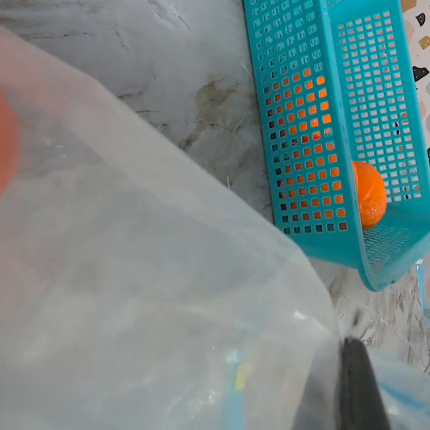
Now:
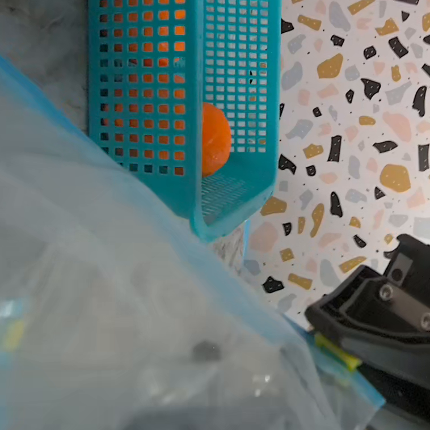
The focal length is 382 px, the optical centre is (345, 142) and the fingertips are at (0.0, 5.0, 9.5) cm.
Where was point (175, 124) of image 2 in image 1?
[333, 186]
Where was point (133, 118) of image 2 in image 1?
[301, 187]
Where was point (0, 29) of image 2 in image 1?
[207, 141]
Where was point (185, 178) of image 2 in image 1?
[348, 232]
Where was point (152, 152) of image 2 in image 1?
[320, 213]
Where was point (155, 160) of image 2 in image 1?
[323, 220]
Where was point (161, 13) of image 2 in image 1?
[309, 96]
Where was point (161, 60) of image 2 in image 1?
[315, 134]
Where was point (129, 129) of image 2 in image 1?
[299, 197]
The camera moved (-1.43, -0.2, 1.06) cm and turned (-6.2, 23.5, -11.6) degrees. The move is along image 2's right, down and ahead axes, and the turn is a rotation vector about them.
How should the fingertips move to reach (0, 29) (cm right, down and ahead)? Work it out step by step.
Same point in image 1: (207, 141)
Lens distortion: small
Corrected for the turn = (207, 141) rotated by (6.2, -23.5, 11.6) degrees = (-9, 37)
Shift in x = -9 − 0 = -9 px, too small to triangulate
Depth by eye ≈ 22.6 cm
Right of the camera ≈ -20.4 cm
Down from the camera ≈ -6.3 cm
Offset = (right, down, depth) − fingertips = (-20.4, -6.3, 22.6) − (0.0, 5.0, 9.5) = (-20.4, -11.3, 13.1) cm
Between the fingers? no
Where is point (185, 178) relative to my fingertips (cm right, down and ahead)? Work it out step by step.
Same point in image 1: (348, 232)
Lens distortion: small, but non-square pixels can throw off triangulation
Depth by eye ≈ 27.1 cm
Right of the camera ≈ -11.3 cm
Down from the camera ≈ 2.3 cm
Offset = (right, down, depth) − fingertips = (-11.3, 2.3, 27.1) − (0.0, 5.0, 9.5) = (-11.3, -2.7, 17.6) cm
Between the fingers? no
